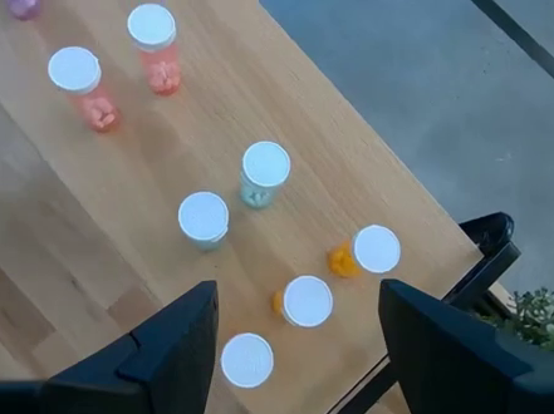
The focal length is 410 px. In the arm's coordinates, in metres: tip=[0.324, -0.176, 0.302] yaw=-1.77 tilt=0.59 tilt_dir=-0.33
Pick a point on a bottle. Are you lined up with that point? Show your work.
Bottle: at (76, 73)
Where the gripper would land: (260, 310)
Gap right in the picture ≈ -0.107 m
Gap up in the picture ≈ 0.123 m
Picture right, in the arm's axes = (cos(yaw), sin(yaw)) = (cos(-1.77), sin(-1.77)) = (-0.198, -0.980)
Picture up, in the arm's axes = (-sin(yaw), cos(yaw)) = (0.980, -0.198)
Move = gap right · picture right + gap up · picture up = -0.107 · (-0.198, -0.980) + 0.123 · (0.980, -0.198) = (0.142, 0.081) m
Goal = tip + move = (0.324, -0.176) + (0.142, 0.081) = (0.466, -0.095) m
Length of the move = √(0.142² + 0.081²) = 0.163 m
Lined up (within 0.02 m)? 0.163 ≥ 0.02, so no
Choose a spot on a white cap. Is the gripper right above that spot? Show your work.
White cap: at (246, 359)
Where the gripper would land: (260, 310)
Gap right in the picture ≈ -0.011 m
Gap up in the picture ≈ -0.026 m
Picture right, in the arm's axes = (cos(yaw), sin(yaw)) = (cos(-1.77), sin(-1.77)) = (-0.198, -0.980)
Picture up, in the arm's axes = (-sin(yaw), cos(yaw)) = (0.980, -0.198)
Move = gap right · picture right + gap up · picture up = -0.011 · (-0.198, -0.980) + (-0.026) · (0.980, -0.198) = (-0.023, 0.016) m
Goal = tip + move = (0.324, -0.176) + (-0.023, 0.016) = (0.301, -0.160) m
Length of the move = √((-0.023)² + 0.016²) = 0.028 m
Lined up (within 0.02 m)? 0.028 ≥ 0.02, so no
